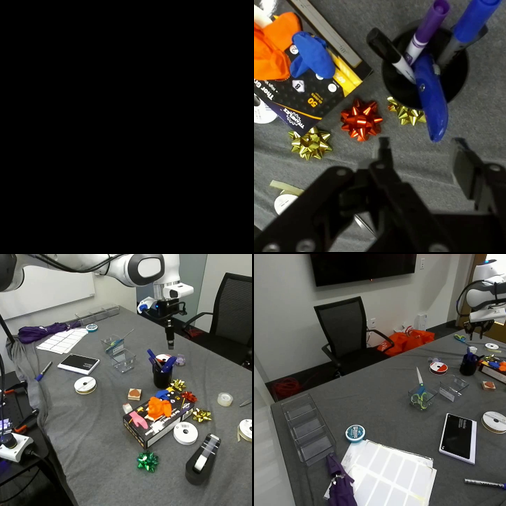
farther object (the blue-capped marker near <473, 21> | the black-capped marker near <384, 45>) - the black-capped marker
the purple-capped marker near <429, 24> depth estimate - 197 millimeters
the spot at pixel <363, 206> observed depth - 119 millimeters
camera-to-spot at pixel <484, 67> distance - 332 millimeters
